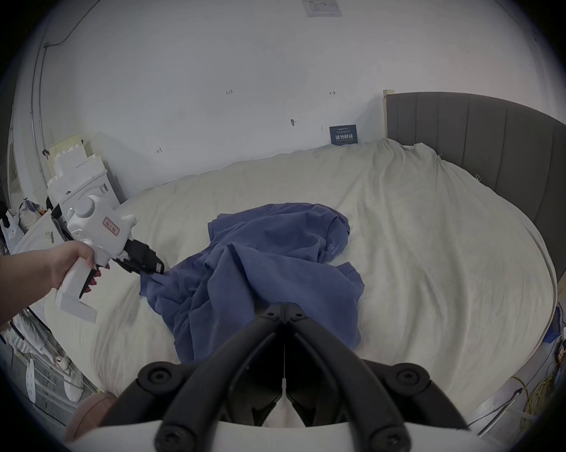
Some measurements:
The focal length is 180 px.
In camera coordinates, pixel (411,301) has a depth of 18.8 cm.
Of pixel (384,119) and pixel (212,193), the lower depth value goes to pixel (212,193).
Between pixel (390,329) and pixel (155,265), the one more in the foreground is pixel (390,329).
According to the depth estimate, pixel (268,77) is 81.7 cm from the camera.
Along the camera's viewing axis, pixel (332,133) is 100.6 cm out.
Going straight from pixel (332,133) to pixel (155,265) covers 112.2 cm.
